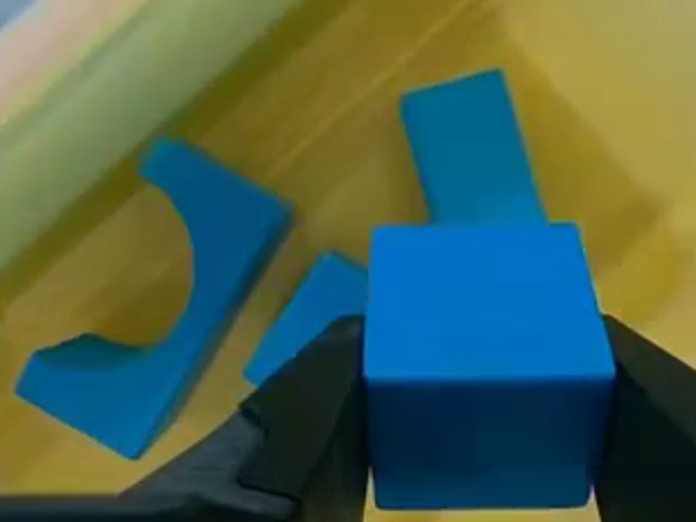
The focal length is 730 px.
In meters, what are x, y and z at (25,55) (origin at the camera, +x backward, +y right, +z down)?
(-0.176, -0.075, -0.049)

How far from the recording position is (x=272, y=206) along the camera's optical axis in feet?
0.496

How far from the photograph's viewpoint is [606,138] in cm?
17.3

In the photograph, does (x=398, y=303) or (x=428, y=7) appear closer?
(x=398, y=303)

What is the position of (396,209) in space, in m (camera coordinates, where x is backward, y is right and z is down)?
(-0.178, 0.012, -0.013)

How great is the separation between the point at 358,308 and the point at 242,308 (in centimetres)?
3.3

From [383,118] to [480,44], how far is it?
0.098ft

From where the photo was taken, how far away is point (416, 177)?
0.176 meters

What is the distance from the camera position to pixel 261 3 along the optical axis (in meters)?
0.152

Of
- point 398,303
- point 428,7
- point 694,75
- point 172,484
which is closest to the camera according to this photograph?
point 172,484

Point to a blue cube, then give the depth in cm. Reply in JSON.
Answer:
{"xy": [486, 346], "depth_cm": 8.7}

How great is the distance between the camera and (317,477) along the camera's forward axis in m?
0.066

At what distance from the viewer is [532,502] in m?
0.094

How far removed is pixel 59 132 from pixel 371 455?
86 mm

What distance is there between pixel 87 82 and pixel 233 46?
0.042m

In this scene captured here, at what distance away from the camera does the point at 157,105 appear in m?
0.156

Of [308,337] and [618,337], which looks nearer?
[618,337]

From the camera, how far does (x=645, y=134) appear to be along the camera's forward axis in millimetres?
164
